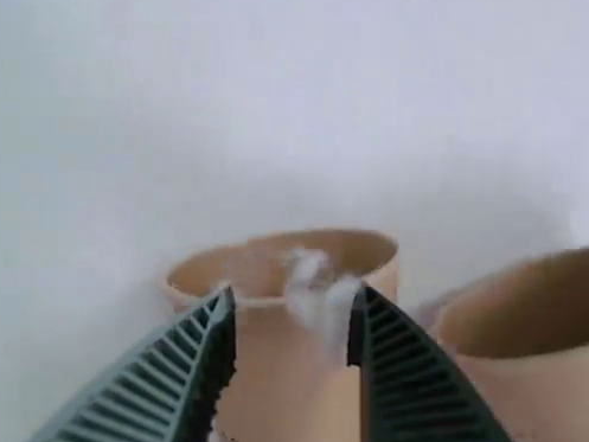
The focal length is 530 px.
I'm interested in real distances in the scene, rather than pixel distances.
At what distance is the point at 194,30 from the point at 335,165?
7.3 cm

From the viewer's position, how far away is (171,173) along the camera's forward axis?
202mm

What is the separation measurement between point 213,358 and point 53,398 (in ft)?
0.464

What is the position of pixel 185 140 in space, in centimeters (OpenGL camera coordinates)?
(-4.1, 3.1, -20.1)

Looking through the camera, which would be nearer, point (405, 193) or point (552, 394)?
point (552, 394)

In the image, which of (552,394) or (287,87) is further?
(287,87)

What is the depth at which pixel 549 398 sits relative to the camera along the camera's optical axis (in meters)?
0.130

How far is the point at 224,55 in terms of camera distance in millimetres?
197

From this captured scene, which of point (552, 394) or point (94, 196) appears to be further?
point (94, 196)

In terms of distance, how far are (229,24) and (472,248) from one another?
11.9 centimetres

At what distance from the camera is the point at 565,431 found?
13.3 centimetres

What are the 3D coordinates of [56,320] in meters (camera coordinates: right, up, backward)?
(-0.096, -0.040, -0.212)

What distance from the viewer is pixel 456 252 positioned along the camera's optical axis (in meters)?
0.193

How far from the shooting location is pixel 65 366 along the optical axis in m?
0.214

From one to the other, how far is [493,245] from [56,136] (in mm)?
169

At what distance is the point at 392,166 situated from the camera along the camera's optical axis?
19.3 cm

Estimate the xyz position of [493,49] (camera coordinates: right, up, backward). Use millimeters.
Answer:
(68, 59, -187)

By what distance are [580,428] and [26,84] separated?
0.214 metres

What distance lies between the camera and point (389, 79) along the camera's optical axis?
191 millimetres

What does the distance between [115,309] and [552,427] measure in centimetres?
15.4

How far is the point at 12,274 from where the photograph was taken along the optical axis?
21.3 cm
